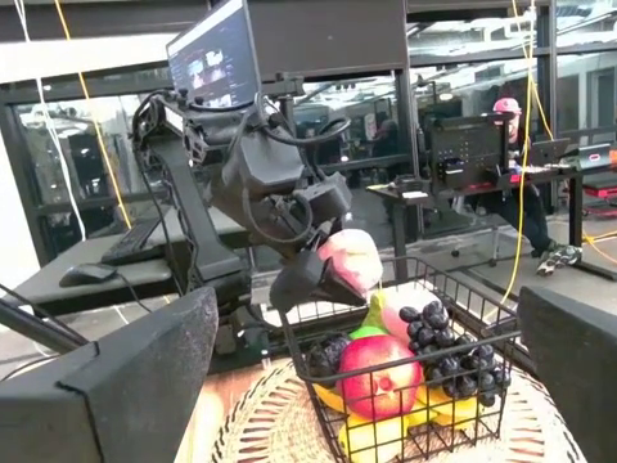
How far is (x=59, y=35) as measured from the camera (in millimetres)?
3005

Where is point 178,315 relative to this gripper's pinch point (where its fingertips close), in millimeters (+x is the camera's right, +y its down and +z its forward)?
(-44, -1, -21)

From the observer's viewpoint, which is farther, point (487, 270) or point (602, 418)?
point (487, 270)

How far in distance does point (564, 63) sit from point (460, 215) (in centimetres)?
194.3

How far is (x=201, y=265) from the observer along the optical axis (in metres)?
0.583

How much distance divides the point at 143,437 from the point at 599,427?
0.084 meters

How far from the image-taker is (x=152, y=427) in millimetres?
77

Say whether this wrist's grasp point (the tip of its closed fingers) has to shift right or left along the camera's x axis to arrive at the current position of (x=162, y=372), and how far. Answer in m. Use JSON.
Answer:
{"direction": "left", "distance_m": 0.045}

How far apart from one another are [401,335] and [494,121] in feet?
7.046

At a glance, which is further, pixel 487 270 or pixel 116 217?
pixel 116 217

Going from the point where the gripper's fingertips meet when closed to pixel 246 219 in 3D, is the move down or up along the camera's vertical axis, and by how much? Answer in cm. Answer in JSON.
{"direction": "up", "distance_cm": 3.2}

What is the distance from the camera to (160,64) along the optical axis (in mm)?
3210

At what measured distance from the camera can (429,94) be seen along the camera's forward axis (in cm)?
362.5

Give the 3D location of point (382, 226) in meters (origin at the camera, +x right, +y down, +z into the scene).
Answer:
(0.652, -0.040, 3.622)

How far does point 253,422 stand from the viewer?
1.608ft

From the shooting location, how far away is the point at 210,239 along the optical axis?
603mm

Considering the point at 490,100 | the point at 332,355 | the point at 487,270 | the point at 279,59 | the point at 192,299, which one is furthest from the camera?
the point at 490,100

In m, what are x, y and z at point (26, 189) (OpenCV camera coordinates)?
(-2.126, -0.316, 3.262)

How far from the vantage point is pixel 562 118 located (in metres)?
3.981

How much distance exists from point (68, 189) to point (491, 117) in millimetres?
3092

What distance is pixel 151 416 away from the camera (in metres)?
0.077

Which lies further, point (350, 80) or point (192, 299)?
point (350, 80)

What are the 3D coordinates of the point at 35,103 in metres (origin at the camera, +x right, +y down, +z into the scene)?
(-1.996, -0.938, 3.157)

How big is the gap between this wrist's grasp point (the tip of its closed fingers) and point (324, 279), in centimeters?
33.2

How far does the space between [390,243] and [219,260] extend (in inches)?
123.25

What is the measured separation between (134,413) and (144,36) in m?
3.555

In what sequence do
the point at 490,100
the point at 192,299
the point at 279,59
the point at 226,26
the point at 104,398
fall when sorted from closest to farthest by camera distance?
1. the point at 104,398
2. the point at 192,299
3. the point at 226,26
4. the point at 279,59
5. the point at 490,100
